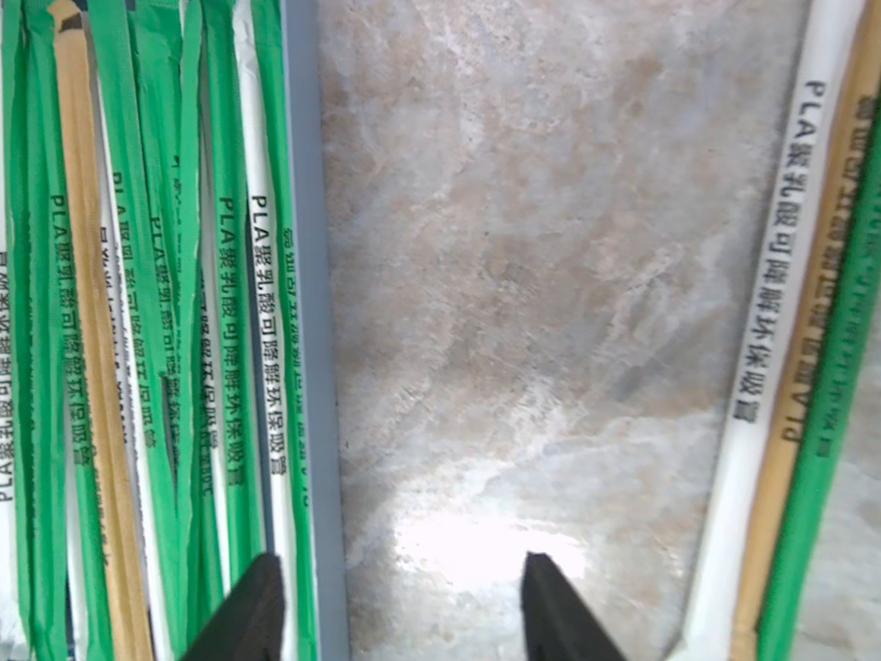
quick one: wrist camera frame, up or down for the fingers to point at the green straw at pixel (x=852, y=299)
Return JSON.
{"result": "up"}
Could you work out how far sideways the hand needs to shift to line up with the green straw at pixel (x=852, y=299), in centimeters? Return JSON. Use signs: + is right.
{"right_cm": 11.7}
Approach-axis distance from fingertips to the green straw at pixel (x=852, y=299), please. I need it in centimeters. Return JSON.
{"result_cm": 6.0}
